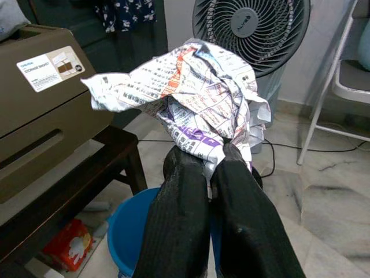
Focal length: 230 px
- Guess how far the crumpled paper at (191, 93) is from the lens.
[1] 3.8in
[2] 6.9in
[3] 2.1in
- 1
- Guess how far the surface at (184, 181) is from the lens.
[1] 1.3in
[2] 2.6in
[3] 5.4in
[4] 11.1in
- 2
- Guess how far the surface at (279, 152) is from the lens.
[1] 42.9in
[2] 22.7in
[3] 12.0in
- 1
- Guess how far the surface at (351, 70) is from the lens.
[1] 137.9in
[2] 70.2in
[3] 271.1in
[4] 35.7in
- 4
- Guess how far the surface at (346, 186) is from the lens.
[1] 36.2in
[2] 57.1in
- 1
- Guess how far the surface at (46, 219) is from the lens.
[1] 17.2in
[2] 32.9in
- 1
